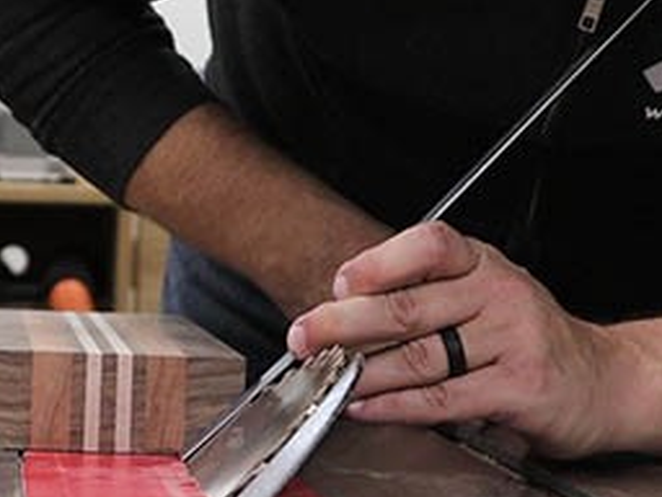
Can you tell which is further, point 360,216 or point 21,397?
point 360,216

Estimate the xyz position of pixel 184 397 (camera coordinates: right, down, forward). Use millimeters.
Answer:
(-82, 83, 886)

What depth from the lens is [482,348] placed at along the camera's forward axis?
89cm

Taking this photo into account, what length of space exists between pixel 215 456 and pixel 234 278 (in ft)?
2.03

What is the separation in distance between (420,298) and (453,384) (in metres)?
0.06

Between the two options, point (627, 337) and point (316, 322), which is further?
point (627, 337)

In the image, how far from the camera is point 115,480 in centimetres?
79

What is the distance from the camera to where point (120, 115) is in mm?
1144

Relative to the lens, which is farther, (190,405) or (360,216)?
(360,216)

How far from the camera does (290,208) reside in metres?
1.11

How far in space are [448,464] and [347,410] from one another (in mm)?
85

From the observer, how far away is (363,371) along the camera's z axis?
0.85m

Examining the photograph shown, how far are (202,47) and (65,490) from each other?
2.83m

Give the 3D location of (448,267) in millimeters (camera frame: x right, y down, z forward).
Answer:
(63, 11, 866)

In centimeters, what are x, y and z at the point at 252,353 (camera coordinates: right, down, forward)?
(-7, 9, 141)

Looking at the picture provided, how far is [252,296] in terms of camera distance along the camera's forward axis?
1399 millimetres

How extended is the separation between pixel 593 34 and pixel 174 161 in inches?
11.8

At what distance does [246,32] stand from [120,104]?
233 mm

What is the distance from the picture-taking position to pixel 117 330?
1.03 m

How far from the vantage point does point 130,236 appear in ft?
8.68

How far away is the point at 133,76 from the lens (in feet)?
3.79
